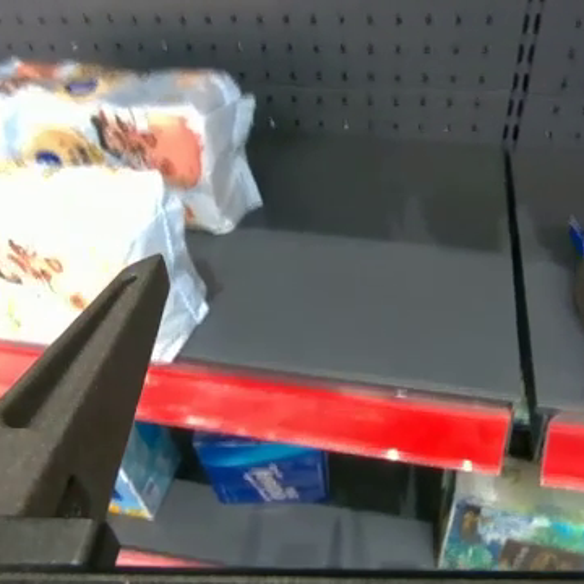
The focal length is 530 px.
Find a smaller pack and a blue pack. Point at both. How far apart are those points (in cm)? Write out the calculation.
Smaller pack: pixel (67, 112), depth ≈ 38.2 cm
Blue pack: pixel (258, 471), depth ≈ 59.7 cm
Offset in the image plane ≈ 35.0 cm
Depth offset = 59.7 − 38.2 = 21.5 cm
Distance = √(offset in the image plane² + depth offset²) = √(35.0² + 21.5²) = 41.1 cm
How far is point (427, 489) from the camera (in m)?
0.666
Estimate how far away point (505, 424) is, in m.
0.299
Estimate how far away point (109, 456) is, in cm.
9.2
